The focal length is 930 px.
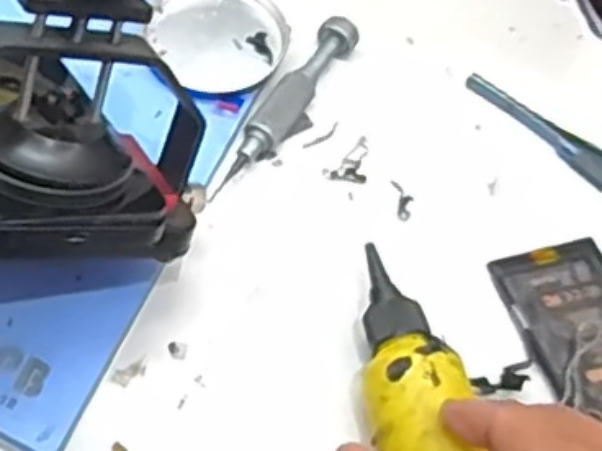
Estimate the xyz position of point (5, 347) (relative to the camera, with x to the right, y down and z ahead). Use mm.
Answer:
(-107, 45, 327)

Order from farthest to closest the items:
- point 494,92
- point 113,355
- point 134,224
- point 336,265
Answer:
point 494,92 → point 336,265 → point 113,355 → point 134,224

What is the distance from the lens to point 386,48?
43.5cm

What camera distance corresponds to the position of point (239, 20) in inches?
16.39

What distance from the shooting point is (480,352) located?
36.3 cm

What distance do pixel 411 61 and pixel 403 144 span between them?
0.046m

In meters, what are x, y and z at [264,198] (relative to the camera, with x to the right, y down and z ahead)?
(-0.016, -0.011, 0.388)

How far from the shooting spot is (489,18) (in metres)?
0.453

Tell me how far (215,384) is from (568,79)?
0.716ft

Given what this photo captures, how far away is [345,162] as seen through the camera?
40.1 centimetres

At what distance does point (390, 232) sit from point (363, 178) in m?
0.026

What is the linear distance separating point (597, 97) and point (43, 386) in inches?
10.81

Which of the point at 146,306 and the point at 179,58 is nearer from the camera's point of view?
the point at 146,306

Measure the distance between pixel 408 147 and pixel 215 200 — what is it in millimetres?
88

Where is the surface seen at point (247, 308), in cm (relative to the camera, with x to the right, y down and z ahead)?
(-2.1, 3.2, 36.4)

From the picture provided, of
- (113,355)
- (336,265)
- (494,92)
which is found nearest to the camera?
(113,355)

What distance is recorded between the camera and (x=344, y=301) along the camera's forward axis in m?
0.372

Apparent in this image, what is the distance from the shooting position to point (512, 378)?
359 millimetres

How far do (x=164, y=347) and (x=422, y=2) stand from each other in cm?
21.3

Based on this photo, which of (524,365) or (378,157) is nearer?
(524,365)

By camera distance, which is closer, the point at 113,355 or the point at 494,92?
the point at 113,355

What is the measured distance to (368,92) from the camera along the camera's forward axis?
16.55 inches

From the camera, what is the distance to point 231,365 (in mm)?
351
